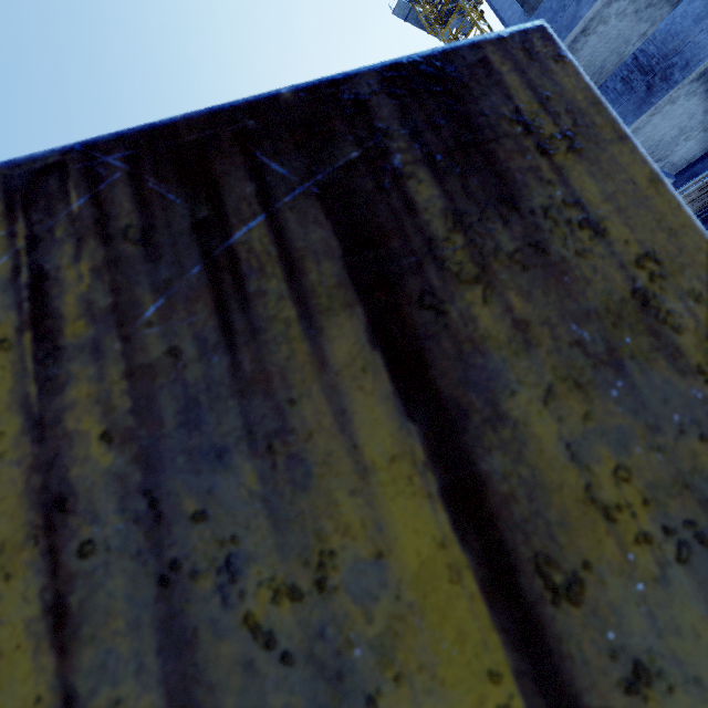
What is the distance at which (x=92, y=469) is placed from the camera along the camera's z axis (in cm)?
26

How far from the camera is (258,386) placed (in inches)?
11.1

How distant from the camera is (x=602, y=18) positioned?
12.2m

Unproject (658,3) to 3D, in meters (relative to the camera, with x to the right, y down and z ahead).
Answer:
(10.68, -12.27, 12.41)

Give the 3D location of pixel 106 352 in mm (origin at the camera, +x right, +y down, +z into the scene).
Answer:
(-203, -1, 291)

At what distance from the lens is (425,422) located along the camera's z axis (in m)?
0.27

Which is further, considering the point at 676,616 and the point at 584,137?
the point at 584,137

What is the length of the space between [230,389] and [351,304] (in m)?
0.12

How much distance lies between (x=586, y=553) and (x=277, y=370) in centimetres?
26

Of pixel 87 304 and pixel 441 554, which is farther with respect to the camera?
pixel 87 304

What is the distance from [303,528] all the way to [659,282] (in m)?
0.36

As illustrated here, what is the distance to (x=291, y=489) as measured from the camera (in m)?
0.26

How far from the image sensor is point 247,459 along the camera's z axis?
10.4 inches

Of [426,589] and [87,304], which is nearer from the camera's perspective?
[426,589]

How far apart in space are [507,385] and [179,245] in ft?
1.01

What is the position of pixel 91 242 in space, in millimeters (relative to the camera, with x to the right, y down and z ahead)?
(-239, -101, 322)

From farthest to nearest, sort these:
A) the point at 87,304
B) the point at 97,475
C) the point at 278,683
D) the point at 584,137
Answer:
the point at 584,137 → the point at 87,304 → the point at 97,475 → the point at 278,683

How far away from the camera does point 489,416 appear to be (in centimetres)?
27

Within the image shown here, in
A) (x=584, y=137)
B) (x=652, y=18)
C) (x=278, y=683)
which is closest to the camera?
(x=278, y=683)

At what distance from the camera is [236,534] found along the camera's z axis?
0.25 meters

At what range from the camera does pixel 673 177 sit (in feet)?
51.5

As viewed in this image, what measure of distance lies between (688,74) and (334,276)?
15.1m

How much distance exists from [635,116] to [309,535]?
15293 millimetres
